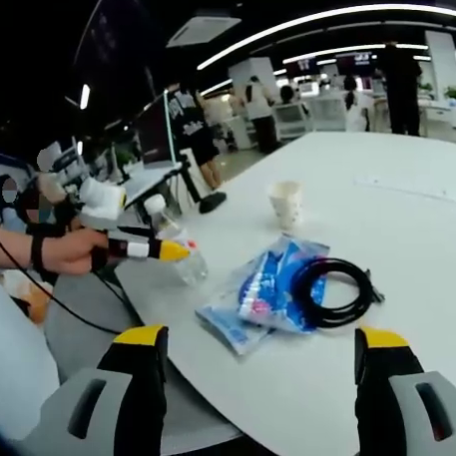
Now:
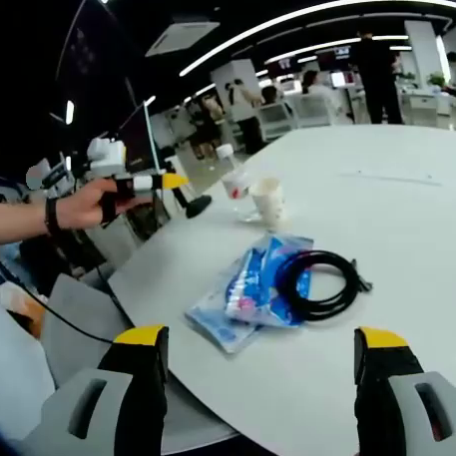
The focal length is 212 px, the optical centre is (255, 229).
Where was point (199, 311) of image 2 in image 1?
[210, 311]
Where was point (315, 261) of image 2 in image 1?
[331, 269]
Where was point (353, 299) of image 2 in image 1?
[366, 310]
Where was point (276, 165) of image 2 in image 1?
[293, 167]
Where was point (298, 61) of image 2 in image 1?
[317, 63]
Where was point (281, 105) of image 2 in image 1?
[298, 106]
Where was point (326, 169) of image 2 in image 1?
[343, 175]
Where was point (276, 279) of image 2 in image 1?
[292, 285]
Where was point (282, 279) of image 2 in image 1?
[298, 285]
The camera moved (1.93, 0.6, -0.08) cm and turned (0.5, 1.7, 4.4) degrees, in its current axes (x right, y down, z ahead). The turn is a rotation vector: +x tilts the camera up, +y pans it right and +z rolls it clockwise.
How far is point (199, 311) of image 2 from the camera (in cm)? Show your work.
In image 1: (210, 311)
Lens distortion: too large to triangulate
Depth by eye ≈ 29.5 cm
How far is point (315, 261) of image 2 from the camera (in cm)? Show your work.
In image 1: (331, 269)
Lens distortion: too large to triangulate
Depth by eye ≈ 29.7 cm
